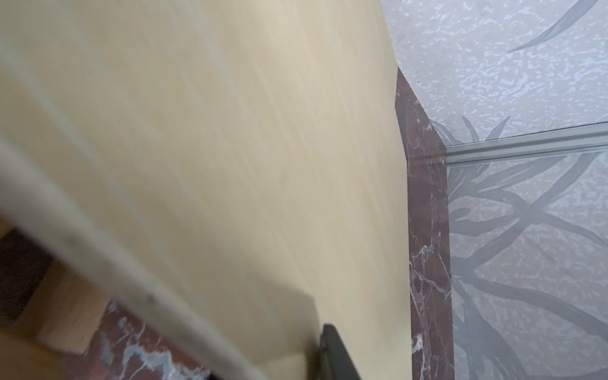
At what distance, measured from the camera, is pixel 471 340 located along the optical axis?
61.0 cm

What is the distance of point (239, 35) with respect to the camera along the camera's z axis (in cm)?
8.5

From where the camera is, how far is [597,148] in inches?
22.89

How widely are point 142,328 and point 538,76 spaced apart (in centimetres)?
58.7

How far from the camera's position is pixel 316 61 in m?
0.145

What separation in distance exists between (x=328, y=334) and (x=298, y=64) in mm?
92

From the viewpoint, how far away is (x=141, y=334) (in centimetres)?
13.2

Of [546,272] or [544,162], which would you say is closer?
[546,272]

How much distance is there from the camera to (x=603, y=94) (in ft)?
1.668

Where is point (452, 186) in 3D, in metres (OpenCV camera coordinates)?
(0.316, -0.012, 0.707)

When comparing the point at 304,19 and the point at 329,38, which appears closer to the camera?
the point at 304,19

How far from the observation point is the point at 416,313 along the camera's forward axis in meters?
0.421

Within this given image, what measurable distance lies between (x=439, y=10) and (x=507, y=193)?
39.7 centimetres

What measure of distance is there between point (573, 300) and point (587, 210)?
0.142m

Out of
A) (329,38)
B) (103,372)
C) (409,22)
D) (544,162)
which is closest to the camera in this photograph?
(103,372)

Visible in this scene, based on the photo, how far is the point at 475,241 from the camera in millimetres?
651

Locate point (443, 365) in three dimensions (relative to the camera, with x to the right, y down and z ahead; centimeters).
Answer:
(20.1, 23.7, 49.9)

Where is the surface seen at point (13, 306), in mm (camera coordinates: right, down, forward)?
(-94, 35, 98)

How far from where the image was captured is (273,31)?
0.349ft

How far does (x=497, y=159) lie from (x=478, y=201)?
0.089 metres

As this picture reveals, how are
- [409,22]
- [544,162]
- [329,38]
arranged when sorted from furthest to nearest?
[544,162] → [409,22] → [329,38]

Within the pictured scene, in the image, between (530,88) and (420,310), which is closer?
(420,310)

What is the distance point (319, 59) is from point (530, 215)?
62.2cm
